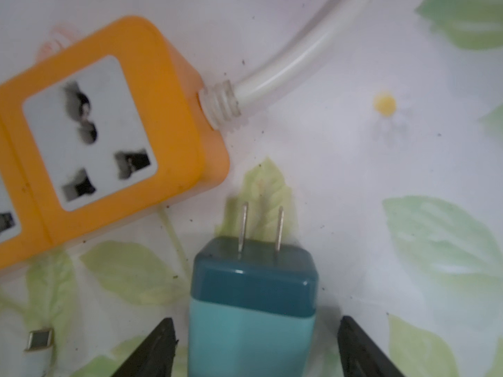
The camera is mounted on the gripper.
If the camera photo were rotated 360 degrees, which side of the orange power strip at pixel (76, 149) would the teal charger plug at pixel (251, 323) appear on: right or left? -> Right
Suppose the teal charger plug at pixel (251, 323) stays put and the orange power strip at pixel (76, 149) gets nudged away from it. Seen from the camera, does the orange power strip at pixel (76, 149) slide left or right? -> Left
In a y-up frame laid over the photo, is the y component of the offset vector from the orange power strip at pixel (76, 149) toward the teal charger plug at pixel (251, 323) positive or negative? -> Negative
